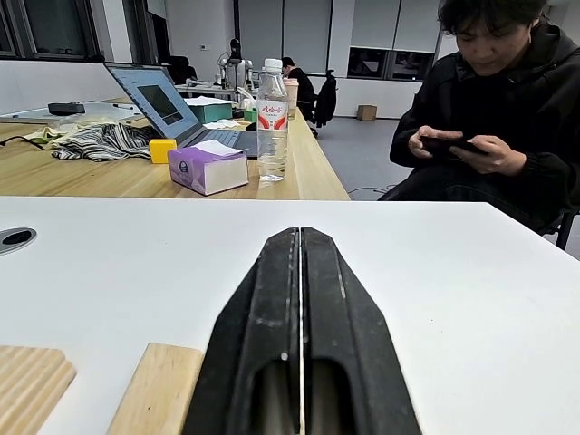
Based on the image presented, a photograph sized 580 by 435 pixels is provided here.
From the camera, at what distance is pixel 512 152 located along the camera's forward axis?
25.21 inches

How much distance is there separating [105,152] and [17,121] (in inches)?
27.11

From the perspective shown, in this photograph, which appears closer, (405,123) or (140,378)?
(140,378)

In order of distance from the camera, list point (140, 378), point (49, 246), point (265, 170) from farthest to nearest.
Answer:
point (265, 170), point (49, 246), point (140, 378)

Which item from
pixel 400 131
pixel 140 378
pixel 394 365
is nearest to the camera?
pixel 394 365

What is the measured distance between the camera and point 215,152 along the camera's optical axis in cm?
51.3

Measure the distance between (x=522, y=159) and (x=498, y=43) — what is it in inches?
10.69

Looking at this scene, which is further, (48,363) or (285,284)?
(48,363)

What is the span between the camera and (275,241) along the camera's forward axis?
80mm

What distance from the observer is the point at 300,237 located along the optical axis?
8.2cm

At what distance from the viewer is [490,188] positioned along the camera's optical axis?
0.702 meters

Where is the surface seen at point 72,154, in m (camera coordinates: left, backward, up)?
(0.514, -0.634, 0.168)

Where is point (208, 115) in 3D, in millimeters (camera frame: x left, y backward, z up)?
(361, -1157, 470)

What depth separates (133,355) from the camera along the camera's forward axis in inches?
7.92

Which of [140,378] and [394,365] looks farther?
[140,378]

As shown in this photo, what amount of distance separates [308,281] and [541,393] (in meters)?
0.243

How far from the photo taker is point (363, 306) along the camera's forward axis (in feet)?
0.199

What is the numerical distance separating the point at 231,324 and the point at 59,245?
1.190 feet

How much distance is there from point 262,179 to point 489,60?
0.619 meters

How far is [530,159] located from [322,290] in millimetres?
834

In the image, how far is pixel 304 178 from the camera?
646mm

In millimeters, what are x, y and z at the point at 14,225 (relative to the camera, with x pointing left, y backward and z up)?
(356, -346, 3)

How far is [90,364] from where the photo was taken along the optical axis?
19.3cm
